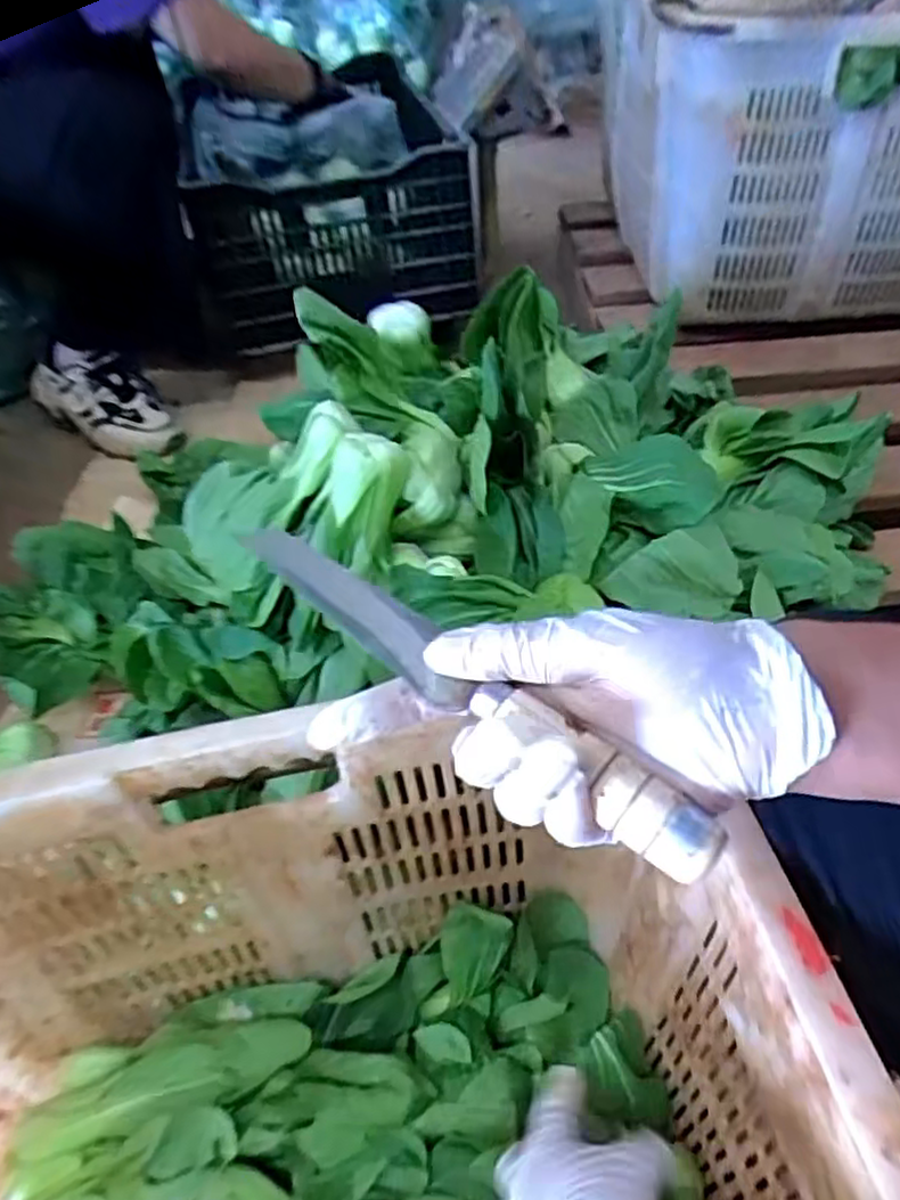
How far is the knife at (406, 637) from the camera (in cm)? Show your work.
Edge pixels: (247, 537), (711, 861)
Actual size across the view: about 19.4 cm
Size in pixels = sqrt((711 - 247)^2 + (861 - 537)^2) = 566 px
Focal length: about 790 px
Depth = focal length * actual size / size in pixels = 790 * 19.4 / 566 = 27.1 cm
